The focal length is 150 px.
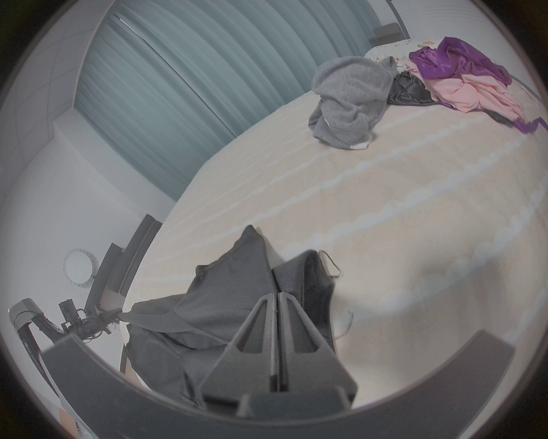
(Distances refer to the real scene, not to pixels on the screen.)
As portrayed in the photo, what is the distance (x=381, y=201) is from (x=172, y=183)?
251.0 cm

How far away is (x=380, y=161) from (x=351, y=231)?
0.362 feet

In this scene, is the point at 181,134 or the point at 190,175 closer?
the point at 181,134

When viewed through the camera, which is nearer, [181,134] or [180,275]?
[180,275]

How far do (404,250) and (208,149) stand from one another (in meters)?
1.842

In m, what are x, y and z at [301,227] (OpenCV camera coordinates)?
(0.033, 0.010, 0.175)

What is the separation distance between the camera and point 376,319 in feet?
0.268

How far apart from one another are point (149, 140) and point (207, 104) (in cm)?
96.4

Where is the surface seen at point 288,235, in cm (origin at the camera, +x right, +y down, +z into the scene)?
(1.8, 1.9, 18.1)

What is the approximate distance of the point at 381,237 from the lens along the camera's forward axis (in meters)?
0.114

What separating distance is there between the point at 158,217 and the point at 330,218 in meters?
2.570

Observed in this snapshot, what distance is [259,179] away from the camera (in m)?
0.324

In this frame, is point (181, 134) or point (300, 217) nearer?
point (300, 217)

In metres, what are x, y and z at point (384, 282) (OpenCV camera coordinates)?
(0.087, 0.049, 0.094)

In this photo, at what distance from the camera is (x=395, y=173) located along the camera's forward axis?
0.450 ft

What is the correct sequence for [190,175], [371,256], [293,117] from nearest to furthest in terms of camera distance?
[371,256], [293,117], [190,175]

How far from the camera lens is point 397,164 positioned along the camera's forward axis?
0.141 meters

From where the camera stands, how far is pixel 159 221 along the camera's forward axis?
191.2 centimetres

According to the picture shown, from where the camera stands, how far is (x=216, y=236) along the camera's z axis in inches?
11.22

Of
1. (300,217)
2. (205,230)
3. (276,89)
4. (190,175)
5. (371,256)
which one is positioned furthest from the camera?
(190,175)

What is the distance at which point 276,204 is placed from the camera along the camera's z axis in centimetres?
23.2

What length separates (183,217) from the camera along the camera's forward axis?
1.772 ft

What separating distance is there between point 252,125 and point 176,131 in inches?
34.98
